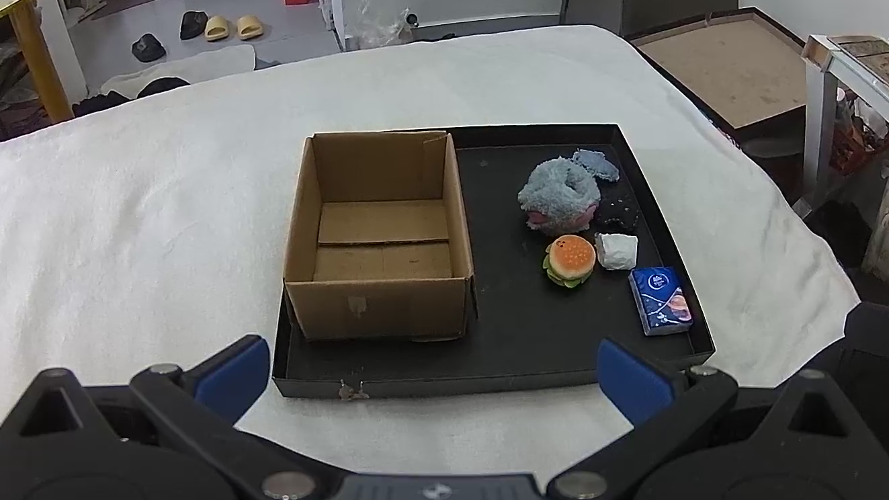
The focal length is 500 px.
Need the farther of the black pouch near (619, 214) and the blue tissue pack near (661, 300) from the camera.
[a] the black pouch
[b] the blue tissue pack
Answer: [a]
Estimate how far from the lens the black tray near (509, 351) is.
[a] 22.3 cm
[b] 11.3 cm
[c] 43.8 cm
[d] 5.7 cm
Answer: [c]
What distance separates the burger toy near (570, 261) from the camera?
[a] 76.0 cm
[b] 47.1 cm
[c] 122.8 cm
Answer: [b]
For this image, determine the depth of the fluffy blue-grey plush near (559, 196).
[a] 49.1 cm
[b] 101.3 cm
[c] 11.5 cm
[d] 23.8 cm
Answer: [a]
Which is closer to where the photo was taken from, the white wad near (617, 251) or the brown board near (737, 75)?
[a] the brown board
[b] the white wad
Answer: [b]
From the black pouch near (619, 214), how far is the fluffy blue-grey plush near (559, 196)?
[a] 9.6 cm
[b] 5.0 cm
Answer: [a]
